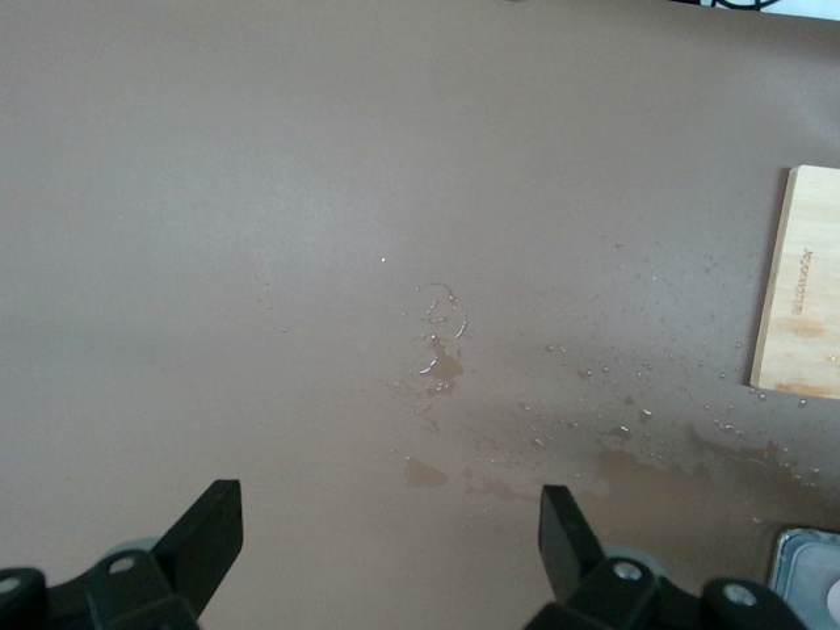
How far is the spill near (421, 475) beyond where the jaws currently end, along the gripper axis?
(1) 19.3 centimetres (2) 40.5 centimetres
2
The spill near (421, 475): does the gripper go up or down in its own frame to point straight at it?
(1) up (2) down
2
